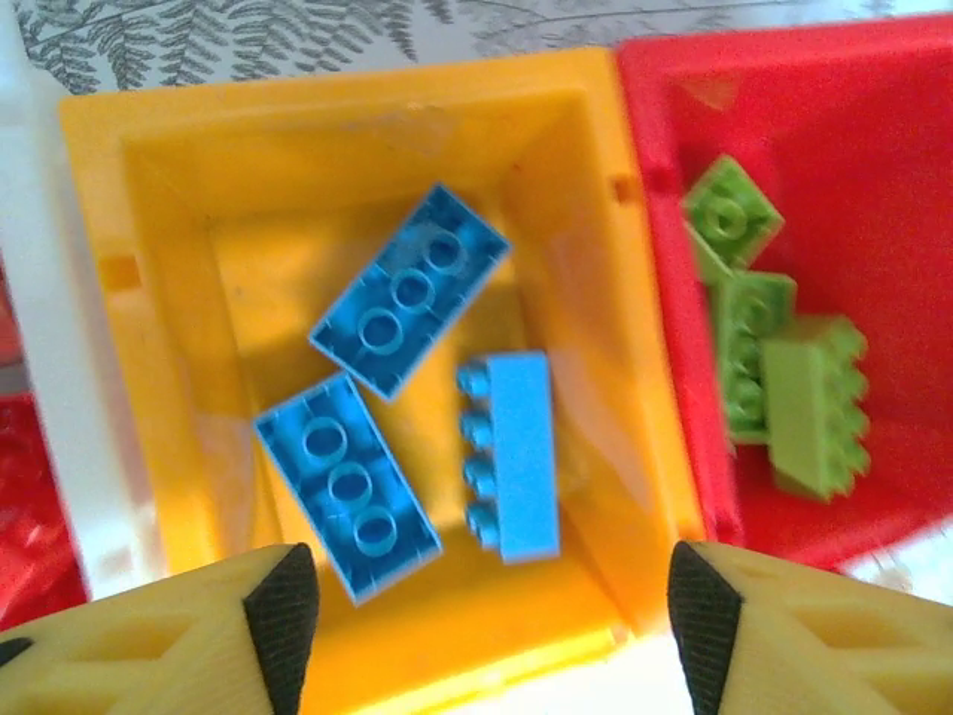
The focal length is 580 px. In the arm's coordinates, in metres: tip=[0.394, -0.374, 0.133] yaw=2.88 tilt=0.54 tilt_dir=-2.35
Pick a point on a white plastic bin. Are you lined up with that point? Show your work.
White plastic bin: pixel (54, 388)
Spot straight below the gripper: (408, 472)
Error right in the picture ~ -0.076 m
Error up in the picture ~ 0.030 m
Picture right, in the arm's axes = (cos(yaw), sin(yaw)) = (cos(2.88), sin(2.88)) = (-0.966, 0.259)
Picture up, in the arm's axes = (-sin(yaw), cos(yaw)) = (-0.259, -0.966)
Move = error right * picture right + error up * picture up = -0.076 * (-0.966, 0.259) + 0.030 * (-0.259, -0.966) = (0.066, -0.049) m
Target = tip + move = (0.394, -0.374) + (0.066, -0.049) = (0.460, -0.423) m
Distance to move = sqrt(0.066**2 + (-0.049)**2) = 0.082 m
Lined up (within 0.02 m)? 0.082 >= 0.02, so no
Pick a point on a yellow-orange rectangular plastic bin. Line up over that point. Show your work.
Yellow-orange rectangular plastic bin: pixel (151, 373)
Spot straight below the gripper: (408, 472)
Error right in the picture ~ -0.059 m
Error up in the picture ~ 0.033 m
Picture right, in the arm's axes = (cos(yaw), sin(yaw)) = (cos(2.88), sin(2.88)) = (-0.966, 0.259)
Picture up, in the arm's axes = (-sin(yaw), cos(yaw)) = (-0.259, -0.966)
Move = error right * picture right + error up * picture up = -0.059 * (-0.966, 0.259) + 0.033 * (-0.259, -0.966) = (0.048, -0.047) m
Target = tip + move = (0.394, -0.374) + (0.048, -0.047) = (0.442, -0.421) m
Distance to move = sqrt(0.048**2 + (-0.047)**2) = 0.067 m
Lined up before moving (within 0.02 m)? 0.067 >= 0.02, so no
